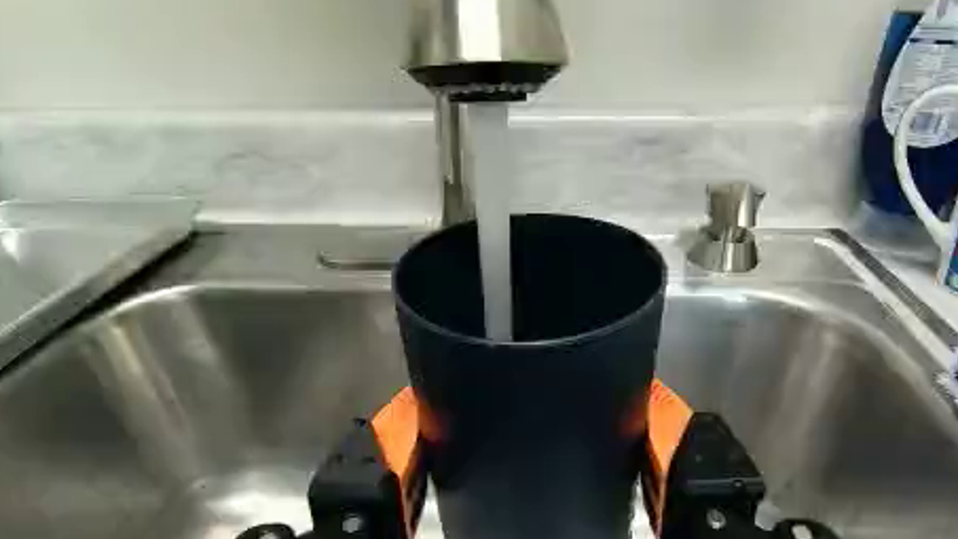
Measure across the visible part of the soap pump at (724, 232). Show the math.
Physical span ≈ 6.7 cm
Edge pixels: (721, 272), (730, 182)
Span in the image = sqrt((730 - 721)^2 + (272 - 182)^2) = 90 px
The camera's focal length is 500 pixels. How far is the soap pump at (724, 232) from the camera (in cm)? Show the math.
Depth = focal length * physical span / span in the image = 500 * 6.7 / 90 = 37.2 cm
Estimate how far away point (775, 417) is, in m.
0.37
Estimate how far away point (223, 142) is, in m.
0.46
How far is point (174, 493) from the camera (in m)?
0.41
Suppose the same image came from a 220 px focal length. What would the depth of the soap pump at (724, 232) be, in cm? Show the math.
Depth = focal length * physical span / span in the image = 220 * 6.7 / 90 = 16.4 cm
